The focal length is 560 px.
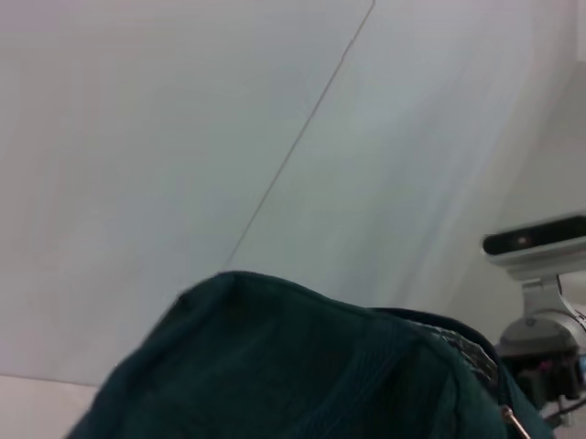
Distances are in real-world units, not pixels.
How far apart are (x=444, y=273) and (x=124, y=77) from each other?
3.857 ft

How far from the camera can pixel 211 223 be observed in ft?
2.067

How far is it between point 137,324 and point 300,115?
310mm

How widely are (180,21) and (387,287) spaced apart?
805 millimetres

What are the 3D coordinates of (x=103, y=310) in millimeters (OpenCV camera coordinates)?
(-181, 87, 550)

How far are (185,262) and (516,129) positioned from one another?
1.149 metres

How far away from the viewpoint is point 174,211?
22.69 inches

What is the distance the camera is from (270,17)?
0.579 meters

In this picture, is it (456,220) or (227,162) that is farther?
(456,220)

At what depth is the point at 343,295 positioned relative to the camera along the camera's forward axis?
100.6cm

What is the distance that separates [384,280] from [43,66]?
848 millimetres

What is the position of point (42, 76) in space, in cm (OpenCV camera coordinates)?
(-18.0, -10.8, 41.4)

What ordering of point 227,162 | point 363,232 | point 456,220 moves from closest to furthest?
point 227,162, point 363,232, point 456,220

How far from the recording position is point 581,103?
66.49 inches

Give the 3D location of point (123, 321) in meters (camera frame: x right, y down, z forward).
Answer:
(-0.169, 0.102, 0.579)

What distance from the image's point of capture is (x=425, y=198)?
1.135 meters

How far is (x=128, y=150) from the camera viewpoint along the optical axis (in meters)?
0.500

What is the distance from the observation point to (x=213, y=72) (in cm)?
54.6

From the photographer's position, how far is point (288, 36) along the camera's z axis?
611 mm

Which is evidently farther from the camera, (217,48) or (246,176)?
(246,176)

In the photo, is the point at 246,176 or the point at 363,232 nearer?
the point at 246,176

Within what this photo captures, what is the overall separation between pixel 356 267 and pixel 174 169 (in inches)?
20.59

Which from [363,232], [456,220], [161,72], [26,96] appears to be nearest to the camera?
[26,96]
